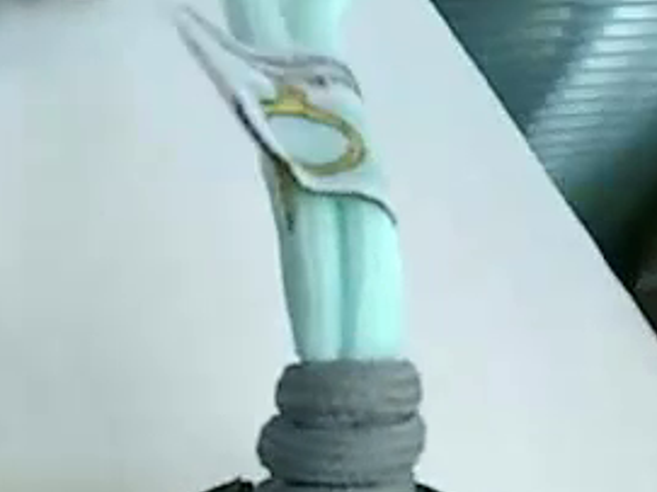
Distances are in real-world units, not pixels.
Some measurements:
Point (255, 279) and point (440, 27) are 25.4 centimeters apart.
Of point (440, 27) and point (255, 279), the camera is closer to point (255, 279).
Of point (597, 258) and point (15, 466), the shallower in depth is point (15, 466).
